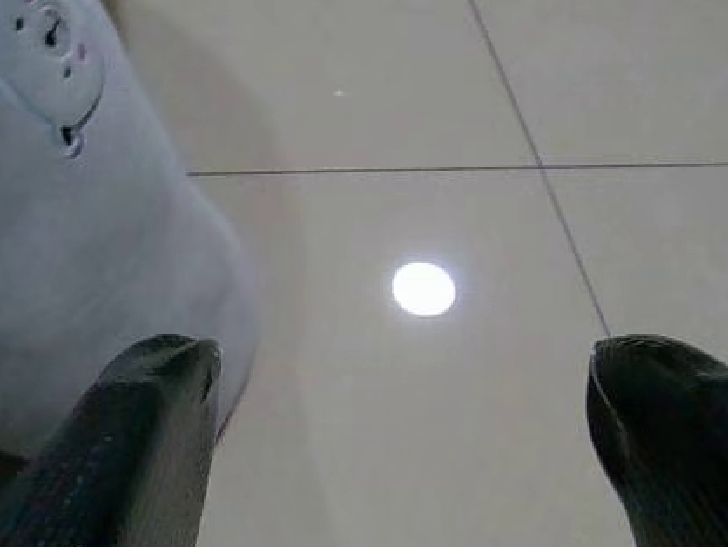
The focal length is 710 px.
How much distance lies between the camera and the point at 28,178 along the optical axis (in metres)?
0.308

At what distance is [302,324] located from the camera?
0.633 m

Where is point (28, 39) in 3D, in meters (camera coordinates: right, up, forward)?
(-0.142, 0.099, 0.300)

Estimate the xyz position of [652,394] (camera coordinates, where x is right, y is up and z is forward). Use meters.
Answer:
(0.034, -0.014, 0.084)

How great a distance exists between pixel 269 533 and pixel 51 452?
0.495 meters

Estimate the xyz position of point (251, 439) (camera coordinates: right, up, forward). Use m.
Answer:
(-0.090, -0.133, 0.563)

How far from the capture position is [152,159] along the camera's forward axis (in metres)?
0.388

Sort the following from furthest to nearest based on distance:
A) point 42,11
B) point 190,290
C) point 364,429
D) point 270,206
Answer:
point 270,206 → point 364,429 → point 190,290 → point 42,11

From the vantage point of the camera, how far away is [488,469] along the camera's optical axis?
58.7 centimetres

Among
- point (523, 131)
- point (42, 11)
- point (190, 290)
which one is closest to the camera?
point (42, 11)

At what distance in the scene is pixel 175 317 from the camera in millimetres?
428

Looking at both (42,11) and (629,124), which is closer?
(42,11)

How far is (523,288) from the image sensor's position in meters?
0.708

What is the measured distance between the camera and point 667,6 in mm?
1017

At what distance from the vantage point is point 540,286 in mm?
714

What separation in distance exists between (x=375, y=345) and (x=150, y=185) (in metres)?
0.302

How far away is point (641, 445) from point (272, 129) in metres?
0.720

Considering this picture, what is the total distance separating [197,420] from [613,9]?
3.425ft

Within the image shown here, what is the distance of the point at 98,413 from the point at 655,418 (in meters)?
0.061

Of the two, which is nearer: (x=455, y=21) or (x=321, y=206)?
(x=321, y=206)

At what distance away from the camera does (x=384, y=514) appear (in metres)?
0.550

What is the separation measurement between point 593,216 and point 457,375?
0.272 meters

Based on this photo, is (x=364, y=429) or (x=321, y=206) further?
(x=321, y=206)
